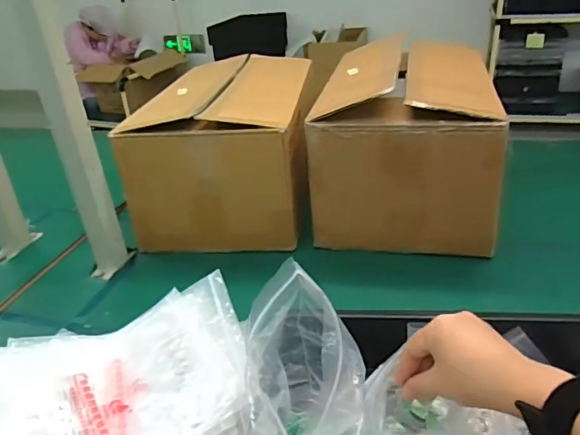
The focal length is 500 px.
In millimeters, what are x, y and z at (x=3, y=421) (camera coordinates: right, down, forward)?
(-283, 202, 492)

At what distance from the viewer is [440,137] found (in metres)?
0.733

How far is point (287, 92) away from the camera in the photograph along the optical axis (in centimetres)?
95.0

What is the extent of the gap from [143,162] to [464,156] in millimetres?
507

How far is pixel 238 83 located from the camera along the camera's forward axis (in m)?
1.009

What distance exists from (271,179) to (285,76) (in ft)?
1.195

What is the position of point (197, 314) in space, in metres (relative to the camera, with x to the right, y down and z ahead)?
(-0.111, 0.116, 0.596)

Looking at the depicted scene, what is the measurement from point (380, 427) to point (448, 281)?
455 millimetres

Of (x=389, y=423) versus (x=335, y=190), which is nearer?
(x=389, y=423)

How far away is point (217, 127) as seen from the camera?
791 mm

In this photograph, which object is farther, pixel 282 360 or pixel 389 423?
pixel 389 423

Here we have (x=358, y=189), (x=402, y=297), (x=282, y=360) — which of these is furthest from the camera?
(x=402, y=297)

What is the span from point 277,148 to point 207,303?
0.290 metres

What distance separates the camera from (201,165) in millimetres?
794

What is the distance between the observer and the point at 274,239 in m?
0.840

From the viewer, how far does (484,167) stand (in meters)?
0.756

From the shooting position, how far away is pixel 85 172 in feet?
2.592

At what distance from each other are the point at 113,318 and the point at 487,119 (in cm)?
63.3

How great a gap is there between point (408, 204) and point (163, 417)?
1.603 feet

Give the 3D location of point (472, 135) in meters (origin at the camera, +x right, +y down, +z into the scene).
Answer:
(0.268, -0.120, 0.729)

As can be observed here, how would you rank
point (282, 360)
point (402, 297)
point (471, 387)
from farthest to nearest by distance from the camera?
point (402, 297) > point (282, 360) > point (471, 387)

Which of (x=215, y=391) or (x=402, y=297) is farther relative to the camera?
(x=402, y=297)

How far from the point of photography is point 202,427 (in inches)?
19.06
